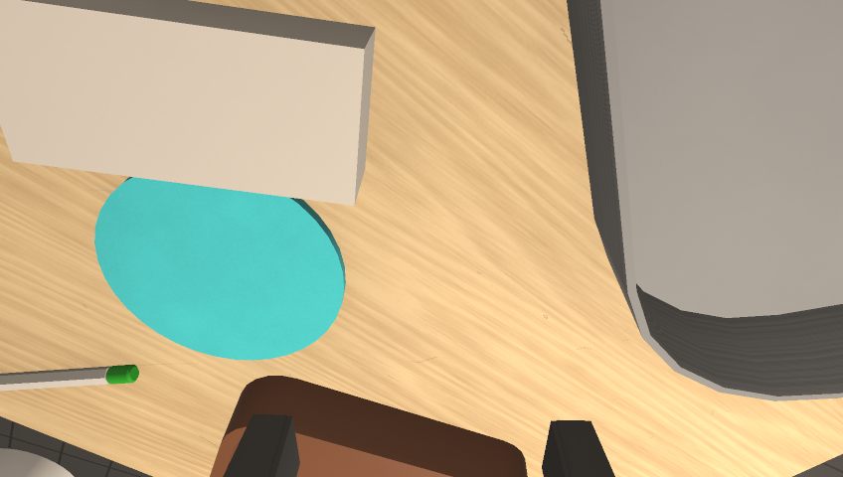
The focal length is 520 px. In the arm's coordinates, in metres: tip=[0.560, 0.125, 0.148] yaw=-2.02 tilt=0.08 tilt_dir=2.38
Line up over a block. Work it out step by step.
Block: pixel (188, 94)
Spot straight below the gripper: (429, 254)
Error right in the image ~ -0.063 m
Error up in the image ~ 0.066 m
Image right, in the arm's axes = (cos(yaw), sin(yaw)) = (cos(-2.02), sin(-2.02)) = (-0.434, -0.901)
Image up, in the arm's axes = (-sin(yaw), cos(yaw)) = (0.901, -0.434)
Move = error right * image right + error up * image up = -0.063 * (-0.434, -0.901) + 0.066 * (0.901, -0.434) = (0.087, 0.028) m
Goal = tip + move = (0.560, 0.125) + (0.087, 0.028) = (0.647, 0.153) m
Distance to move = sqrt(0.087**2 + 0.028**2) = 0.091 m
Lined up already (within 0.02 m)? 0.091 >= 0.02, so no
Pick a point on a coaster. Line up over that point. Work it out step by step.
Coaster: pixel (221, 266)
Spot straight below the gripper: (429, 254)
Error right in the image ~ -0.077 m
Error up in the image ~ -0.006 m
Image right, in the arm's axes = (cos(yaw), sin(yaw)) = (cos(-2.02), sin(-2.02)) = (-0.434, -0.901)
Image up, in the arm's axes = (-sin(yaw), cos(yaw)) = (0.901, -0.434)
Move = error right * image right + error up * image up = -0.077 * (-0.434, -0.901) + (-0.006) * (0.901, -0.434) = (0.028, 0.072) m
Goal = tip + move = (0.560, 0.125) + (0.028, 0.072) = (0.588, 0.197) m
Distance to move = sqrt(0.028**2 + 0.072**2) = 0.077 m
Lined up already (within 0.02 m)? 0.077 >= 0.02, so no
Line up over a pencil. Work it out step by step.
Pencil: pixel (69, 378)
Spot straight below the gripper: (429, 254)
Error right in the image ~ -0.157 m
Error up in the image ~ -0.069 m
Image right, in the arm's axes = (cos(yaw), sin(yaw)) = (cos(-2.02), sin(-2.02)) = (-0.434, -0.901)
Image up, in the arm's axes = (-sin(yaw), cos(yaw)) = (0.901, -0.434)
Move = error right * image right + error up * image up = -0.157 * (-0.434, -0.901) + (-0.069) * (0.901, -0.434) = (0.006, 0.171) m
Goal = tip + move = (0.560, 0.125) + (0.006, 0.171) = (0.566, 0.296) m
Distance to move = sqrt(0.006**2 + 0.171**2) = 0.171 m
Lined up already (within 0.02 m)? 0.171 >= 0.02, so no
